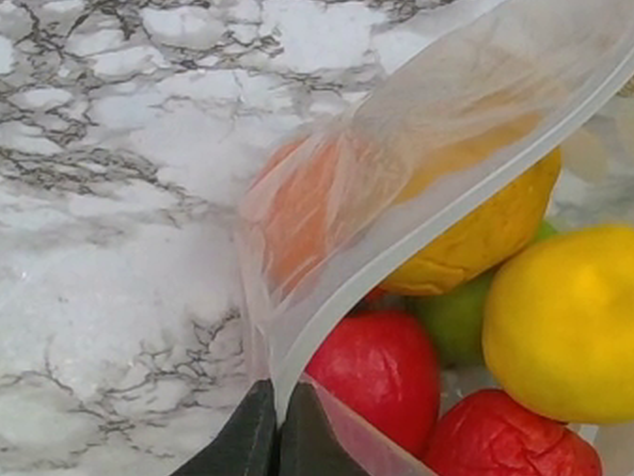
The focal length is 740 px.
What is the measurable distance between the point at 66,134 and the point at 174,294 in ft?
0.291

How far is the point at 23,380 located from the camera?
12.32 inches

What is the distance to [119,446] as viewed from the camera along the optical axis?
1.032ft

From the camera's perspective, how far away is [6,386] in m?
0.311

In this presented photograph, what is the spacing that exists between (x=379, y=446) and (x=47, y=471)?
0.148m

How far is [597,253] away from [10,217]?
245 mm

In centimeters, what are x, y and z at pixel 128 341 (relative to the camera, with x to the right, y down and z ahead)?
(-8.4, 4.6, 32.6)

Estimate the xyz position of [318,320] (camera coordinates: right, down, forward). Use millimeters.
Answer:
(0, 16, 144)

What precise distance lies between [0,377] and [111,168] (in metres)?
0.105

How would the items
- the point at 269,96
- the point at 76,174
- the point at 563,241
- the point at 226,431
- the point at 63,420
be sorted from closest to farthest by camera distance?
the point at 226,431, the point at 563,241, the point at 63,420, the point at 76,174, the point at 269,96

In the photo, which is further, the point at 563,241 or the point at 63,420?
the point at 63,420

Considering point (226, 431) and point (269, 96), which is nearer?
point (226, 431)

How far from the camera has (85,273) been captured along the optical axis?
33.0cm

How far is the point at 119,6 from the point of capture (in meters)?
0.364

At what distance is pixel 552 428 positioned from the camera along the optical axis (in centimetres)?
25.8

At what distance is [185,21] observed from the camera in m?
0.370

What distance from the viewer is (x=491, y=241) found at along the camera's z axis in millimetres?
252

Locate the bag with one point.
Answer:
[463, 126]
